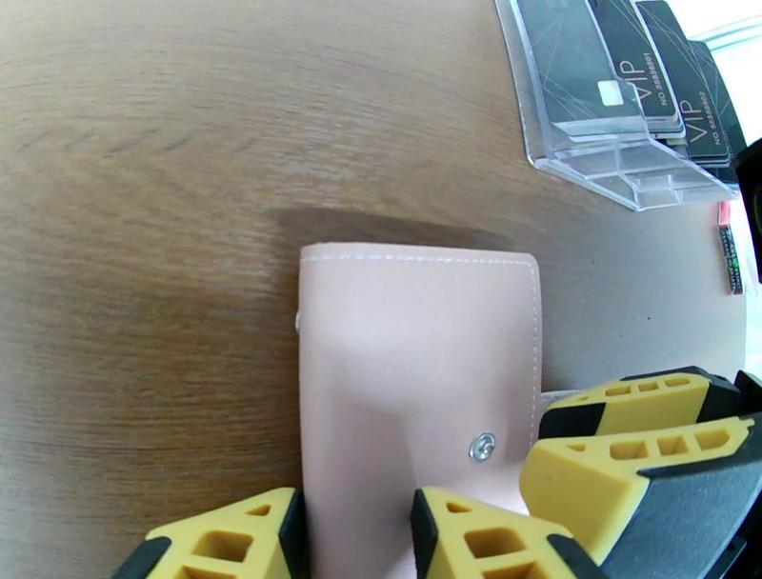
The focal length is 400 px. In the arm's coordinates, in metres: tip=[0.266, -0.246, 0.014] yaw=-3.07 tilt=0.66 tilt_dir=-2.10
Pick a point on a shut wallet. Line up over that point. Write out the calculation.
Shut wallet: at (410, 362)
Spot straight below the gripper: (374, 496)
Offset right in the picture ≈ 0.004 m
Offset up in the picture ≈ 0.035 m
Picture right, in the arm's axes = (cos(yaw), sin(yaw)) = (cos(-3.07), sin(-3.07)) = (-0.997, -0.072)
Picture up, in the arm's axes = (-sin(yaw), cos(yaw)) = (0.072, -0.997)
Move = offset right · picture right + offset up · picture up = 0.004 · (-0.997, -0.072) + 0.035 · (0.072, -0.997) = (-0.001, -0.035) m
Target = tip + move = (0.266, -0.246) + (-0.001, -0.035) = (0.265, -0.281) m
Distance to move = √((-0.001)² + (-0.035)²) = 0.035 m
Lined up already (within 0.02 m)? 0.035 ≥ 0.02, so no
